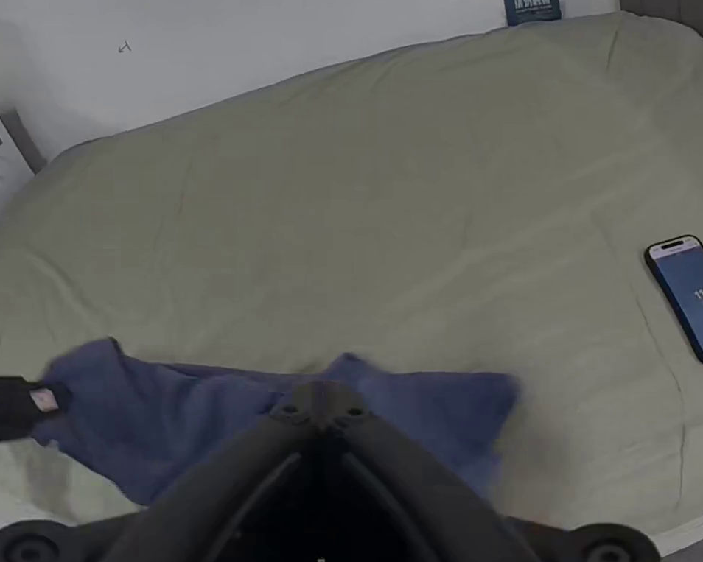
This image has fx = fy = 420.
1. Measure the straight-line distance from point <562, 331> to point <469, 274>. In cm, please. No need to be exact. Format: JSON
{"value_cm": 12}
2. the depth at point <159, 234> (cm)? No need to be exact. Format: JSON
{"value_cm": 66}
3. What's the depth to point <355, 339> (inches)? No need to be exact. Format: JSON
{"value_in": 17}
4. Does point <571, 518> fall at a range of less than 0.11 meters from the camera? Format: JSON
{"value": false}
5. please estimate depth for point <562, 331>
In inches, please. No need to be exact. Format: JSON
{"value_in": 14}
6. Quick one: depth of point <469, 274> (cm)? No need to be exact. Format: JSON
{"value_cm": 44}
